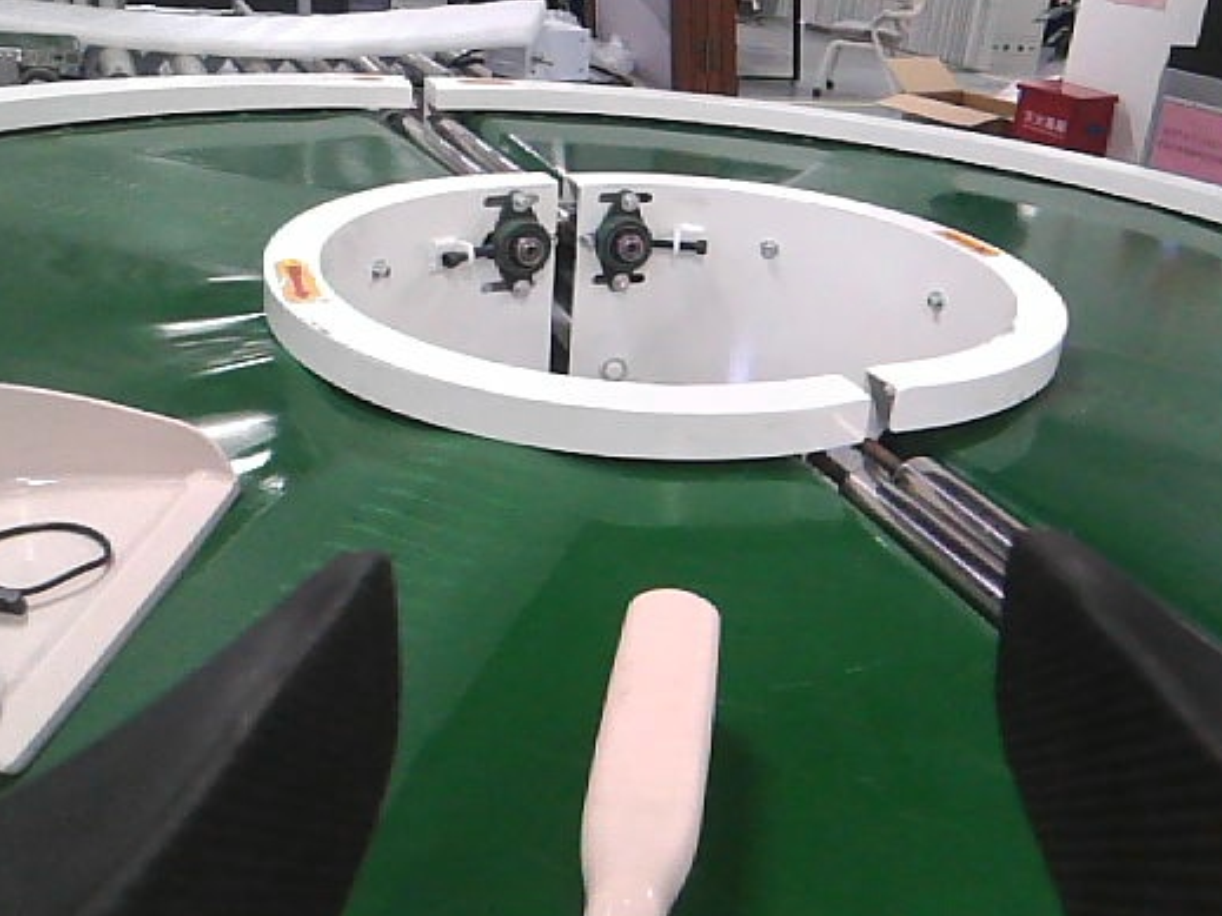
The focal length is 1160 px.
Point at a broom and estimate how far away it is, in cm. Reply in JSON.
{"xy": [651, 752], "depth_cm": 38.5}
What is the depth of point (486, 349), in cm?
115.1
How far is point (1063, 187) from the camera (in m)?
1.58
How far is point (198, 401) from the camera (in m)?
0.71
